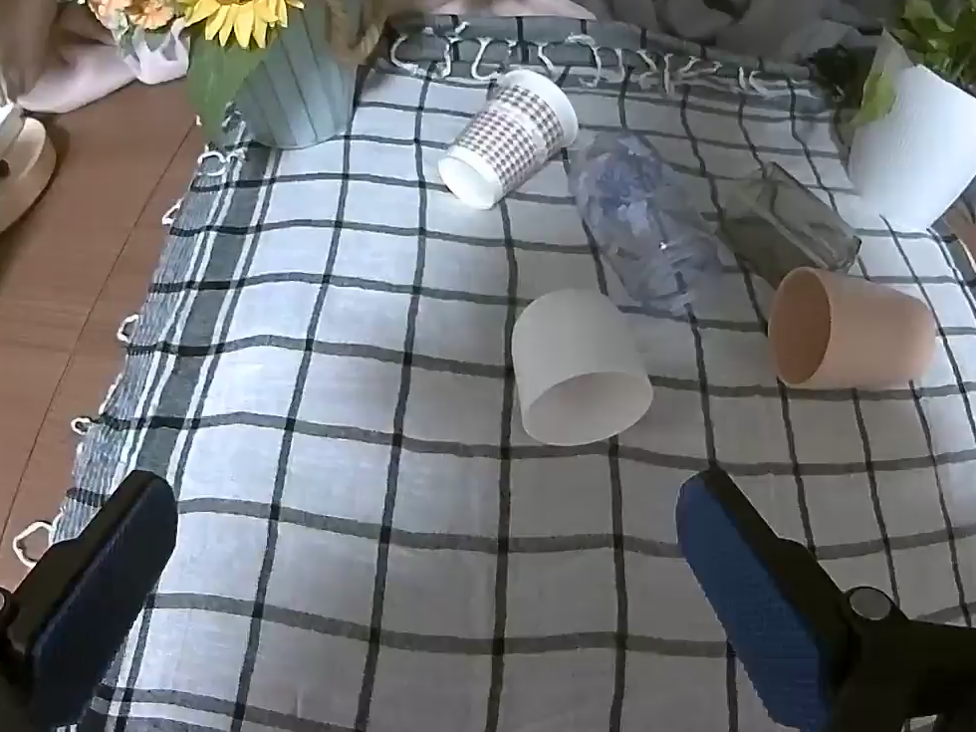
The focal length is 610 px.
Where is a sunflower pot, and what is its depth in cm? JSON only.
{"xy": [293, 80], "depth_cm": 44.1}
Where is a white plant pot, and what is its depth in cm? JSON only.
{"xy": [921, 144], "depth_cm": 37.0}
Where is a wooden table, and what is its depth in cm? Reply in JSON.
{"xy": [74, 244], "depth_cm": 44.8}
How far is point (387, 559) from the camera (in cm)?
28.9
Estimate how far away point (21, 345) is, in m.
0.383
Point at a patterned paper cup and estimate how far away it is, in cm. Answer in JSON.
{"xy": [511, 136], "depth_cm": 41.6}
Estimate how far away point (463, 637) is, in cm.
26.2
